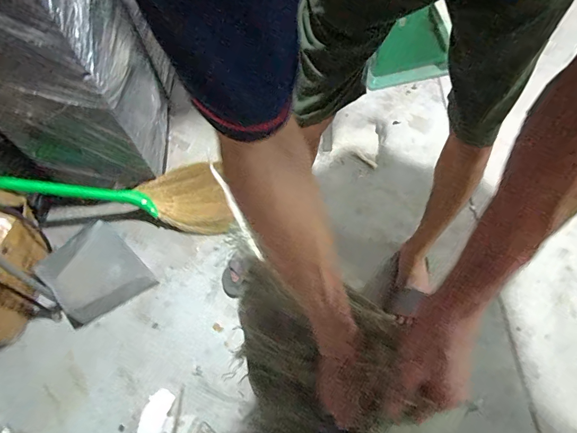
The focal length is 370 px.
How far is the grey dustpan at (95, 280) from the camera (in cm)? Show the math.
Endpoints: (58, 304), (131, 249)
True span ≈ 27.4 cm
Span in the image = √((131 − 58)² + (304 − 249)²) = 91 px
Distance from the camera = focal length × true span / span in the image = 370 × 27.4 / 91 = 111.4 cm
